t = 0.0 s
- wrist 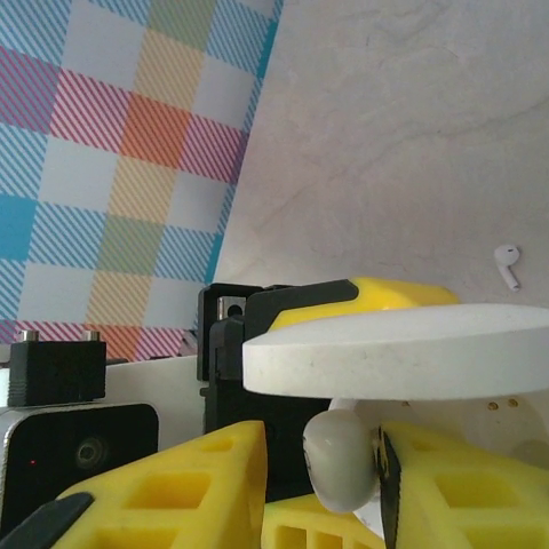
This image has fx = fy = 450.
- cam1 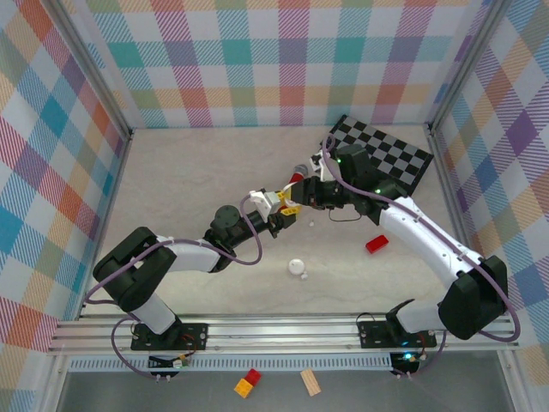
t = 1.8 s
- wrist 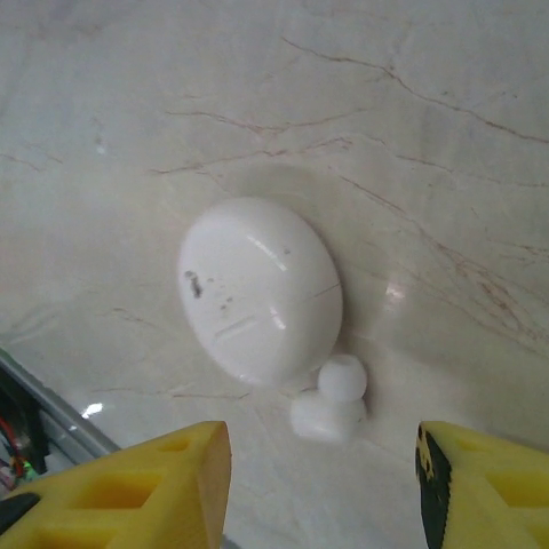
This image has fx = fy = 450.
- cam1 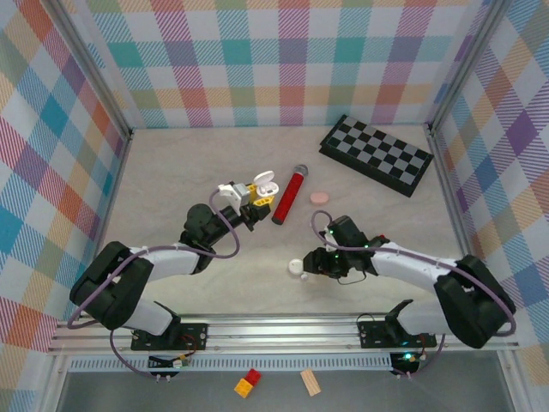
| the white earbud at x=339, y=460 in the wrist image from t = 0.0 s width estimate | 1.3 cm. |
